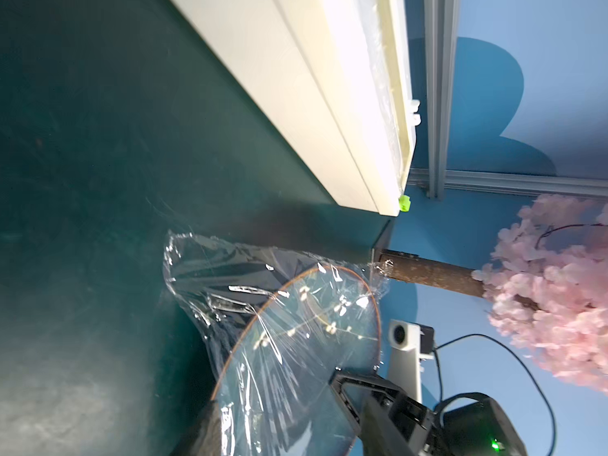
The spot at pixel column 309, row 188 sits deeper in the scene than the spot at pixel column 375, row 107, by 10.6 centimetres.
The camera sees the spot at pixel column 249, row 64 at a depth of 14.2 centimetres.
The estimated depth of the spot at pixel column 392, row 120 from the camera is 23.6 centimetres.
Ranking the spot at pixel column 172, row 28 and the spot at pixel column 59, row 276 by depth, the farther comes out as the spot at pixel column 172, row 28.
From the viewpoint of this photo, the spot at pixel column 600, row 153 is 50.8 centimetres away.
